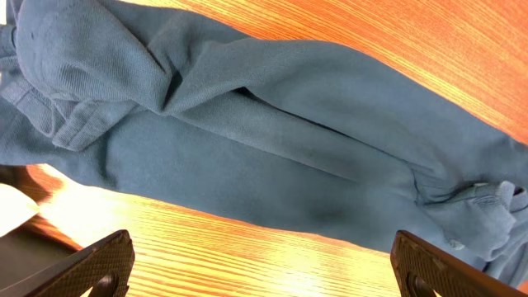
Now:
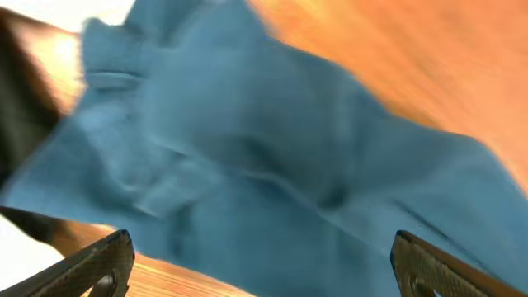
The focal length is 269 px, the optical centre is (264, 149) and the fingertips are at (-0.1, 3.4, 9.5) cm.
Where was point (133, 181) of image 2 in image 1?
[50, 130]
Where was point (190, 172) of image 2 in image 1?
[84, 113]
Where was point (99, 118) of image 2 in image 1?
[17, 91]
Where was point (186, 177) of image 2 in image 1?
[84, 117]
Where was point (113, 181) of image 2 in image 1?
[39, 131]
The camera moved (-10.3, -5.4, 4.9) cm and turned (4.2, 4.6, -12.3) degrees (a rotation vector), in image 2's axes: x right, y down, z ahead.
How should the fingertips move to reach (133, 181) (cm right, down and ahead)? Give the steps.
In image 1: (50, 130)
Lens distortion: small
Corrected for the turn = (50, 130) rotated by (-4.2, -4.6, 12.3) degrees = (22, 99)
Shift in x = 22 − 133 = -111 px
Pixels from centre = 22 − 264 = -242 px
Depth = (focal length × move right − pixels from centre × move ahead) / shift = (269 × (-10.3) − (-242) × 4.9) / (-111) = (-2770.7 − (-1185.8)) / (-111) = -1584.9 / (-111) = 14.3 cm
Right of the camera = (x − centre x) × depth / focal length = (133 − 264) × 14.3 / 269 = -7.0 cm
Down from the camera = (y − centre y) × depth / focal length = (181 − 149) × 14.3 / 269 = 1.7 cm
From the fingertips = (right, down, depth) − fingertips = (-7.0, 1.7, 14.3) − (-0.1, 3.4, 9.5) = (-6.9, -1.7, 4.8) cm
Would the fingertips close on that exact spot? no
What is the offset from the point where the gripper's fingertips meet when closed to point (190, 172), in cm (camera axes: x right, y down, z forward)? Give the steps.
In image 1: (84, 113)
Lens distortion: small
Corrected for the turn = (84, 113) rotated by (-4.2, -4.6, 12.3) degrees = (64, 90)
Shift in x = 64 − 190 = -126 px
Pixels from centre = 64 − 264 = -200 px
Depth = (focal length × move right − pixels from centre × move ahead) / shift = (269 × (-10.3) − (-200) × 4.9) / (-126) = (-2770.7 − (-980)) / (-126) = -1790.7 / (-126) = 14.2 cm
Right of the camera = (x − centre x) × depth / focal length = (190 − 264) × 14.2 / 269 = -3.9 cm
Down from the camera = (y − centre y) × depth / focal length = (172 − 149) × 14.2 / 269 = 1.2 cm
From the fingertips = (right, down, depth) − fingertips = (-3.9, 1.2, 14.2) − (-0.1, 3.4, 9.5) = (-3.8, -2.2, 4.7) cm
Would the fingertips close on that exact spot? no
